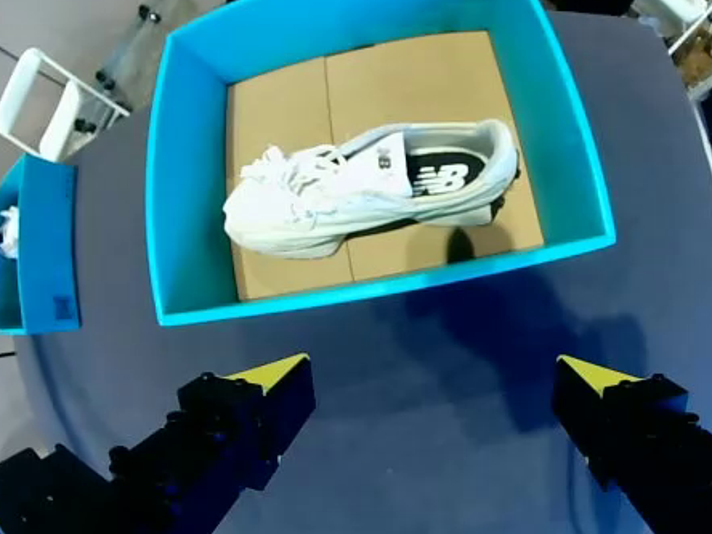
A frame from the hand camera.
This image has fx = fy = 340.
From the surface at 663,68 to the white sneaker at 364,191 it is 495 mm.
Seen from the camera, of the surface at 196,186 and the white sneaker at 364,191 the further one is the surface at 196,186.
For the surface at 672,283 versus the surface at 496,135, closer to the camera is the surface at 496,135.
In this photo, of the surface at 191,24 and the surface at 225,68, the one closer to the camera is the surface at 191,24.
The distance between the camera and the surface at 353,400 comes out to 369 mm.
